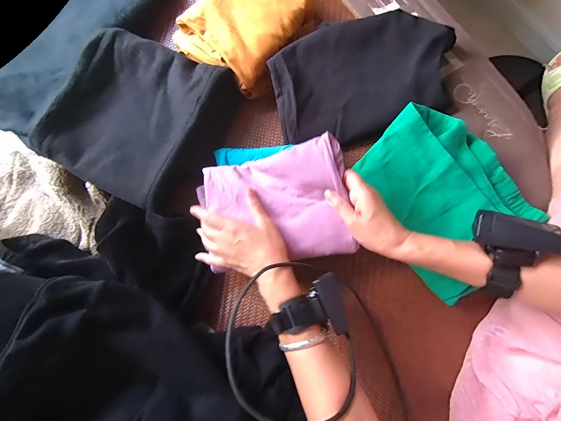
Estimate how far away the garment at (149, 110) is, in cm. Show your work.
Opposite edges: (68, 89), (212, 162)
Real size ≈ 26.8 cm
Size in the image = √((212 − 68)² + (162 − 89)²) = 161 px
Focal length ≈ 270 px
Depth = focal length × real size ÷ size in the image = 270 × 26.8 ÷ 161 = 44.9 cm
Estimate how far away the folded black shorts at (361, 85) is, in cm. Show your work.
Opposite edges: (272, 82), (455, 42)
Real size ≈ 29.6 cm
Size in the image = √((455 − 272)² + (82 − 42)²) = 187 px
Depth = focal length × real size ÷ size in the image = 270 × 29.6 ÷ 187 = 42.7 cm
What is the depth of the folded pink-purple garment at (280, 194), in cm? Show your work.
Opposite edges: (197, 195), (348, 195)
Real size ≈ 21.5 cm
Size in the image = 348 − 197 = 151 px
Depth = focal length × real size ÷ size in the image = 270 × 21.5 ÷ 151 = 38.4 cm
